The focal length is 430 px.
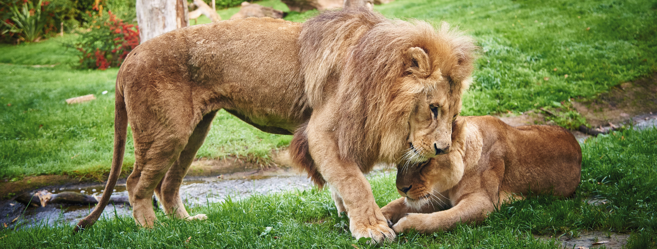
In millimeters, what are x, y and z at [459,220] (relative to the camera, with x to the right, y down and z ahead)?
(1012, 740, 3299)

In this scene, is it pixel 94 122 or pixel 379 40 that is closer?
pixel 379 40

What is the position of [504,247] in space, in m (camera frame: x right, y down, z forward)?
(1.18, 0.82, 2.86)

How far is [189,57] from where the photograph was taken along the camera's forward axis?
11.2 feet

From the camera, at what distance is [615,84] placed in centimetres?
786

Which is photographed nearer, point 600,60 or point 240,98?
point 240,98

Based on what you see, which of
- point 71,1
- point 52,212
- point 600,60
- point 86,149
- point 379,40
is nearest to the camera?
point 379,40

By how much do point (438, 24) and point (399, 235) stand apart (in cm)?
166

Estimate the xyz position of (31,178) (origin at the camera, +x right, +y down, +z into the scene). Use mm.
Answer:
(-4099, 740, 5898)

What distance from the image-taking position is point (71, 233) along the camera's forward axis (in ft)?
11.7

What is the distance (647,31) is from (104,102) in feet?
41.1

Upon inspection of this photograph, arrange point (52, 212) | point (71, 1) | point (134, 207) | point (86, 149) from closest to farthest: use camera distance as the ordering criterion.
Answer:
point (134, 207) < point (52, 212) < point (86, 149) < point (71, 1)

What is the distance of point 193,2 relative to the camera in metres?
18.2

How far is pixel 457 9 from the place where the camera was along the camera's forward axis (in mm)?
15445

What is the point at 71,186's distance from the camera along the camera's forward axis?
19.4 feet

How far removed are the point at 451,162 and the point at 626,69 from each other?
7128mm

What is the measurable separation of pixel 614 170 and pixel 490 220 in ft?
6.00

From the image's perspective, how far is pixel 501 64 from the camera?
8.99 metres

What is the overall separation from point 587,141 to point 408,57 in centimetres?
387

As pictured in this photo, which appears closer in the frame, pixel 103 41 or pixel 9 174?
pixel 9 174

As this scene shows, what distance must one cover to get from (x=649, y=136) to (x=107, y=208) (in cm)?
670

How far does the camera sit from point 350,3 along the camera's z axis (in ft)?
21.1

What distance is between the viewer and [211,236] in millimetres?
3270
